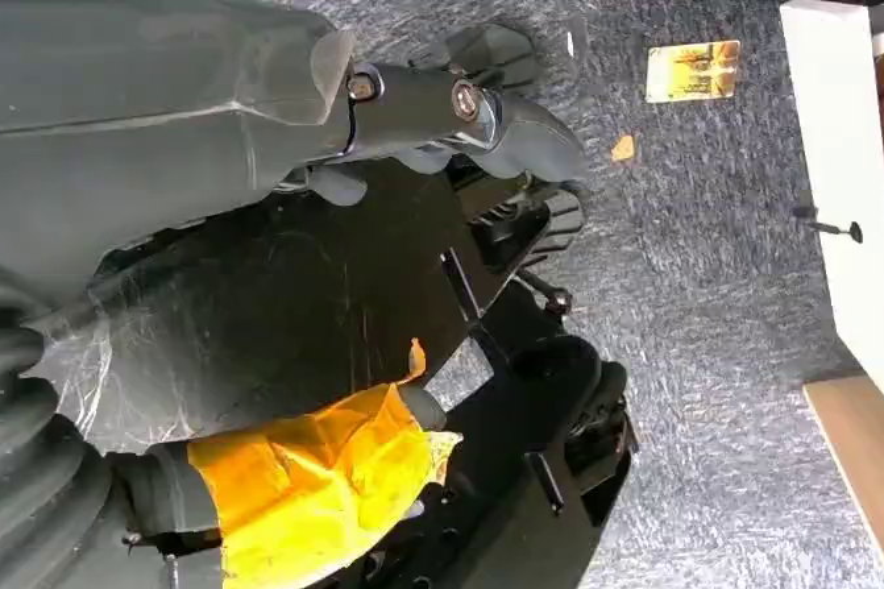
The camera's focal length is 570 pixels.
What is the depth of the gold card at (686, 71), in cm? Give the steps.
Actual span ≈ 7.1 cm
Endpoints: (649, 75), (736, 68)
Span in pixels = sqrt((736 - 649)^2 + (75 - 68)^2) = 87 px
Distance = focal length * actual span / span in pixels = 570 * 7.1 / 87 = 46.5 cm
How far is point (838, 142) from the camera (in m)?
0.43
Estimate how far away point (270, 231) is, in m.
0.15
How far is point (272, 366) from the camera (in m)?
0.15
